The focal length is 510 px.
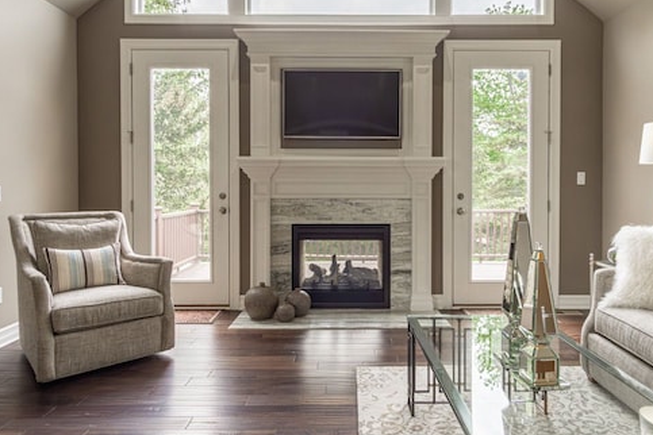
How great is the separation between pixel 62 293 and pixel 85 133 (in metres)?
1.94

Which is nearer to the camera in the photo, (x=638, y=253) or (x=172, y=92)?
(x=638, y=253)

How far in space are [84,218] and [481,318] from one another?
2.85 meters

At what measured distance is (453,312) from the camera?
460 cm

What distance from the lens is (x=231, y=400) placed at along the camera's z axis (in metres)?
2.80

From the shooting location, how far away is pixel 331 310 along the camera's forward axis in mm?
4647

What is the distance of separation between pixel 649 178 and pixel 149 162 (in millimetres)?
4227

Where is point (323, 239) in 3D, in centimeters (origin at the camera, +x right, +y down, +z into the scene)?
(-2, 20, 469)

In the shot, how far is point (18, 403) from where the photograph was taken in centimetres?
280

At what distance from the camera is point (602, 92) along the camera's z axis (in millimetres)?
4558

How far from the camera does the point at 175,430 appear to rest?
2482mm

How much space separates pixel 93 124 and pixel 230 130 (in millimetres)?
1261

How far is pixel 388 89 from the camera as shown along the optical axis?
4.56m

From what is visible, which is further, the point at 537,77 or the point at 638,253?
the point at 537,77

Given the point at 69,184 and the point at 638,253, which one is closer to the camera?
the point at 638,253

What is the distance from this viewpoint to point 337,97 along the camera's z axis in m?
4.57

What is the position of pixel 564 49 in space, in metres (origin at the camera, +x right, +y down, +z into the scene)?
(2.17, -1.54, 4.55)

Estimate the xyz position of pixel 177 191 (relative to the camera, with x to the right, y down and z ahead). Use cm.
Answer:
(-137, -25, 474)

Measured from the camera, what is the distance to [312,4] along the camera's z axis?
461 centimetres

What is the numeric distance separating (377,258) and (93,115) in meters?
2.92

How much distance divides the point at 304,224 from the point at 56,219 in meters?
1.99
